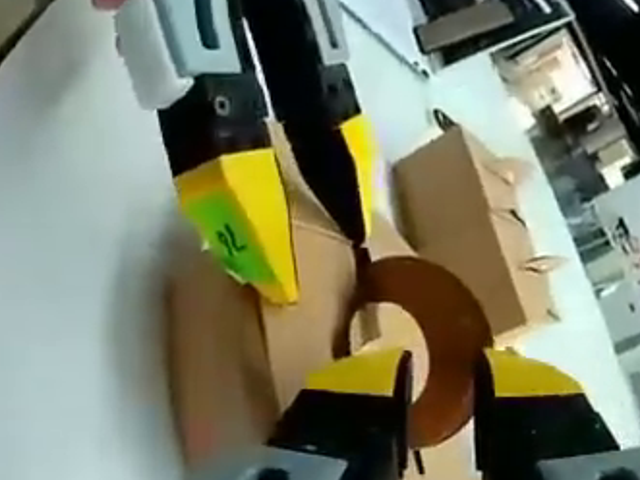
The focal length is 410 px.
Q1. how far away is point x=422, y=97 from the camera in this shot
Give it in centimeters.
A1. 55.9 cm.

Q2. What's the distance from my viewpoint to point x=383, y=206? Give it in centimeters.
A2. 35.6 cm.

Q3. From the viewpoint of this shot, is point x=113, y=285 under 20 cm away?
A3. Yep.

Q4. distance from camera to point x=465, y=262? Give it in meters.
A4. 0.311 m.

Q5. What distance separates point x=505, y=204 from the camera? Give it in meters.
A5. 0.331 m.

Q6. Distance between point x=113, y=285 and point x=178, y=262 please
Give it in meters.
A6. 0.040 m.

